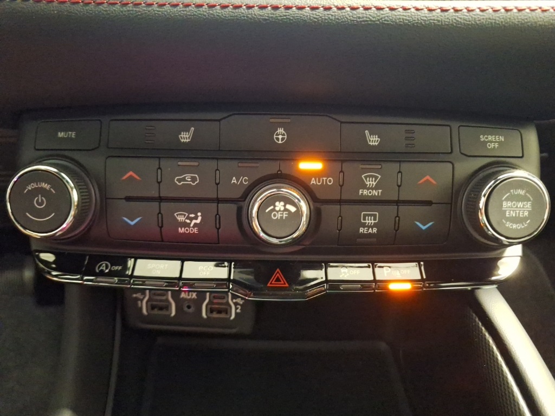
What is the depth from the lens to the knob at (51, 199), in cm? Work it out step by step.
Opposite edges: (6, 199), (96, 199)
Physical span parallel to the image plane: about 5.1 cm
Span in pixels = 96 - 6 = 90 px
Focal length: about 370 px
Depth = focal length * physical span / span in pixels = 370 * 5.1 / 90 = 21.0 cm
